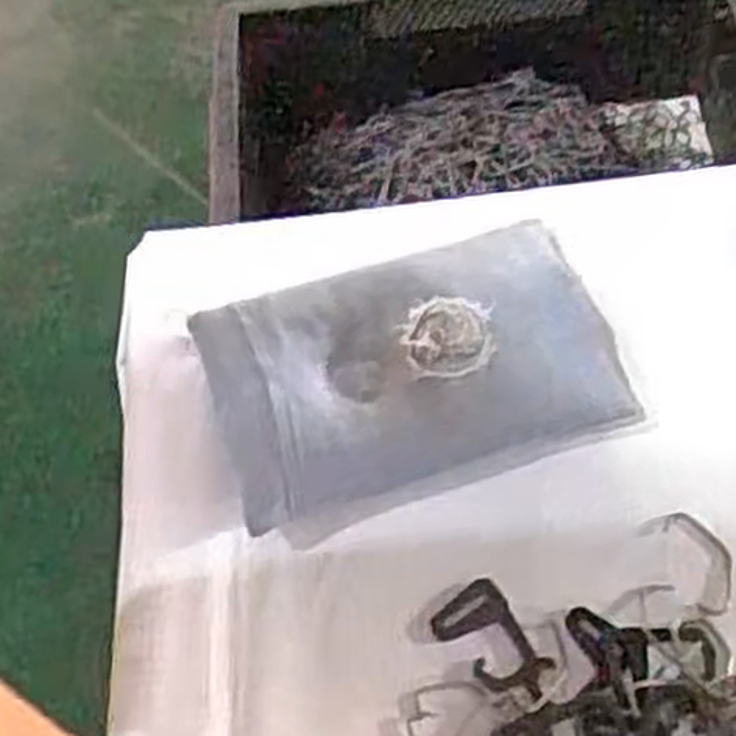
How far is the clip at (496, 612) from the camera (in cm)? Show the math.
Edge pixels: (452, 596), (542, 695)
Physical size ~ 5.1 cm
Size in pixels = sqrt((542 - 452)**2 + (695 - 596)**2) = 134 px
Focal length ~ 1170 px
Depth = focal length * physical size / size in pixels = 1170 * 5.1 / 134 = 44.5 cm
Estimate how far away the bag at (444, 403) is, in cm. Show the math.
Edge pixels: (222, 440), (611, 328)
Physical size ~ 17.3 cm
Size in pixels = sqrt((611 - 222)**2 + (440 - 328)**2) = 405 px
Depth = focal length * physical size / size in pixels = 1170 * 17.3 / 405 = 50.0 cm
